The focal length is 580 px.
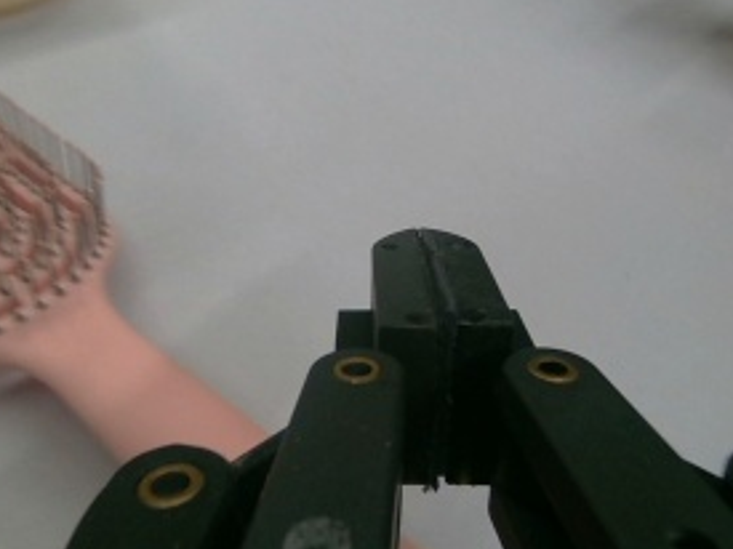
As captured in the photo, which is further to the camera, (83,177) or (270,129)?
(270,129)

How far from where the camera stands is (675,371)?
190 mm

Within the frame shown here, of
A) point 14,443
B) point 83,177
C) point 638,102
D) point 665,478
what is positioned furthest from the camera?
point 638,102

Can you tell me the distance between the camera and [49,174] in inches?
6.73

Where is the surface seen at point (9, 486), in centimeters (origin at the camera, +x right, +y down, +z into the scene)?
(-7.7, 4.6, 12.3)

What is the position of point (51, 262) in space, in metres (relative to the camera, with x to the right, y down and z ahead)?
(-0.084, -0.003, 0.153)

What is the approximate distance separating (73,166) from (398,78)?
13.8 centimetres

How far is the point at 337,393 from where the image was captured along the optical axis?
69 mm

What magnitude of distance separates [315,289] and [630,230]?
0.13m

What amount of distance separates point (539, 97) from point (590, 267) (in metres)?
0.10

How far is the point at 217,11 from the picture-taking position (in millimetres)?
251

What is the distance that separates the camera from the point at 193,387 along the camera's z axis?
14.3 cm

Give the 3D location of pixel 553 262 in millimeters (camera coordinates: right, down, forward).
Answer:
(66, -4, 206)

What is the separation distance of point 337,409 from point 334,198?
0.14 meters

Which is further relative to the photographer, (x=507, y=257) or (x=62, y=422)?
(x=507, y=257)

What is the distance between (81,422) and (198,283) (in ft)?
0.16

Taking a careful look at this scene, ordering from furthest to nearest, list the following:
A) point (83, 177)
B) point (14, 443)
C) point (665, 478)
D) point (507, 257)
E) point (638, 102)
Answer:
point (638, 102)
point (507, 257)
point (83, 177)
point (14, 443)
point (665, 478)

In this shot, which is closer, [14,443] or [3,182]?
[14,443]

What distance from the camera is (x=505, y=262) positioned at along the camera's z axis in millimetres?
201

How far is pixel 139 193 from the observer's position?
18.0 centimetres

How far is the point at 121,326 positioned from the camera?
14.9 cm

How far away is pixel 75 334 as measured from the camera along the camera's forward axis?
0.14 m

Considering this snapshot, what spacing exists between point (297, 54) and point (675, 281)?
176 mm
